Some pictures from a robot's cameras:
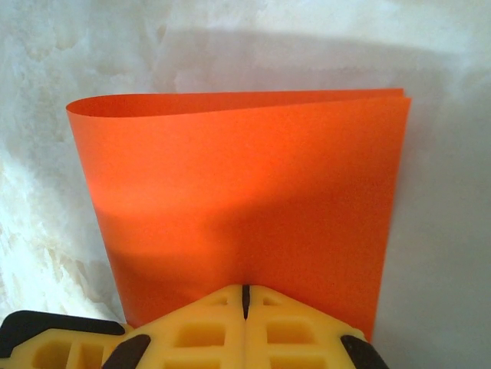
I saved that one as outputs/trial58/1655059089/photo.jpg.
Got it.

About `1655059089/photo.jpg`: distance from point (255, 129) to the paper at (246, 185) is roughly 1.5 centimetres
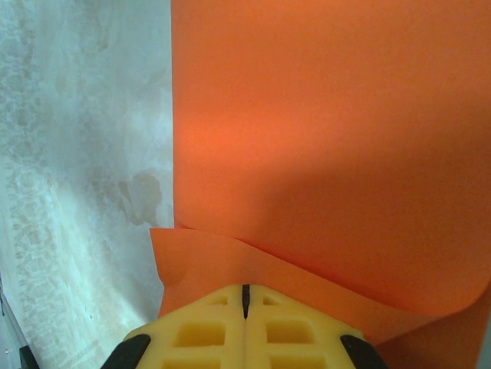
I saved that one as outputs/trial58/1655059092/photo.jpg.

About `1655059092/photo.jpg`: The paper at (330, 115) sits 6.9 centimetres from the camera.
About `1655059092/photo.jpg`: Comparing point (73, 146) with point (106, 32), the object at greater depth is point (73, 146).
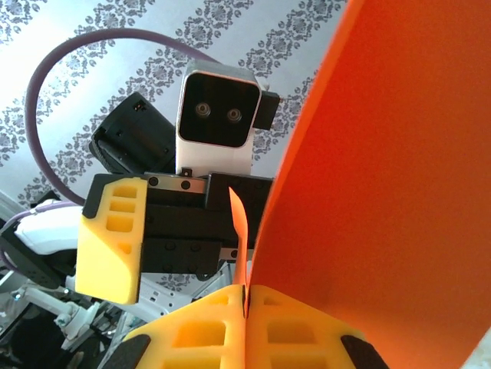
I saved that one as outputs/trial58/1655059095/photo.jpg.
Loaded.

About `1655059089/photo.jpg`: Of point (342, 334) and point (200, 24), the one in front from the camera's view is point (342, 334).
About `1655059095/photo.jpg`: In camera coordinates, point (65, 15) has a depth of 61.6 centimetres.
